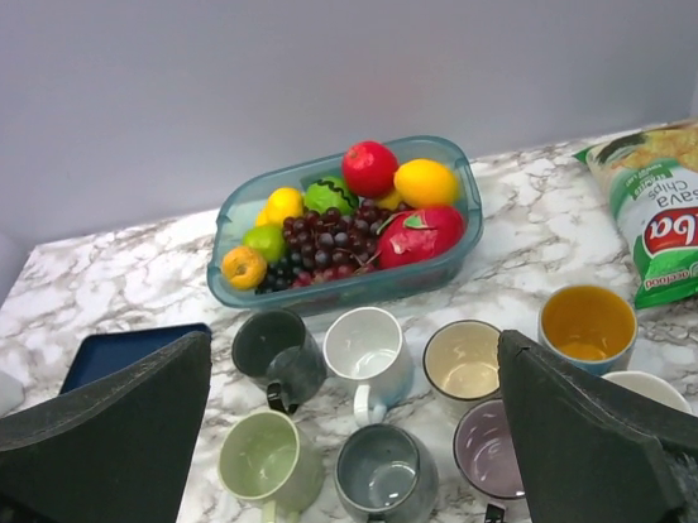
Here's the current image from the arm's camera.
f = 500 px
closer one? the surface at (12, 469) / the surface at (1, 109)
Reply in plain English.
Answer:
The closer one is the surface at (12, 469).
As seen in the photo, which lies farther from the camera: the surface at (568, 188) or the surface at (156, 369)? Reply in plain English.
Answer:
The surface at (568, 188), I'd say.
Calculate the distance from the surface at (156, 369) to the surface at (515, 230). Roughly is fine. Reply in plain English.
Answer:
My estimate is 62 centimetres.
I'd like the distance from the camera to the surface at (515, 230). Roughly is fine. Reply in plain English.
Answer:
67 centimetres from the camera.
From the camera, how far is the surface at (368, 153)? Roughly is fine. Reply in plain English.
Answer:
The depth is 68 centimetres.
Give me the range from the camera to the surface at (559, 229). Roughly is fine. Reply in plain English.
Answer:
About 65 centimetres from the camera.
